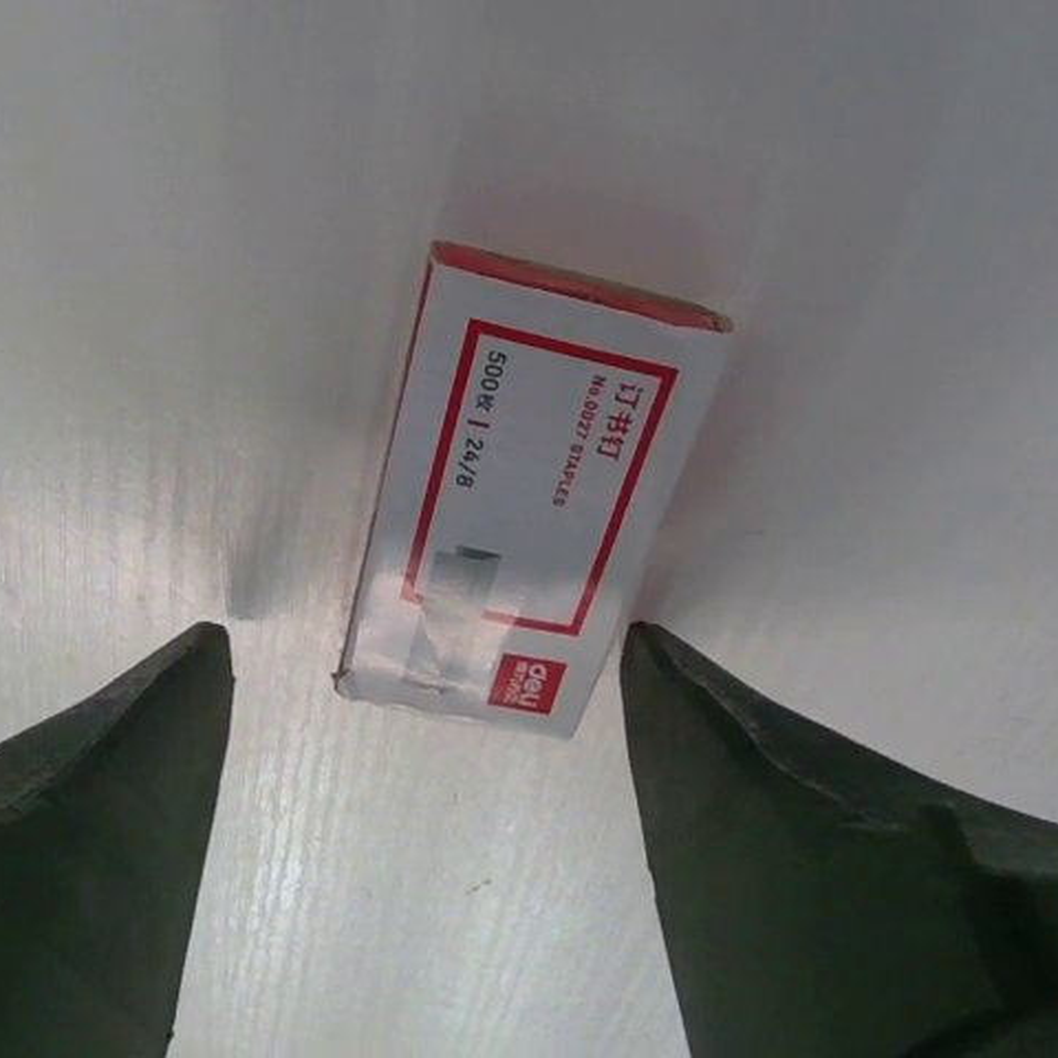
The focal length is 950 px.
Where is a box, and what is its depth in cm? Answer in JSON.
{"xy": [530, 519], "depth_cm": 13.4}
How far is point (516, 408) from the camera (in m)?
0.126
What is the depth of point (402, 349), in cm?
13.3
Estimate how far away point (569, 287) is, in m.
0.121
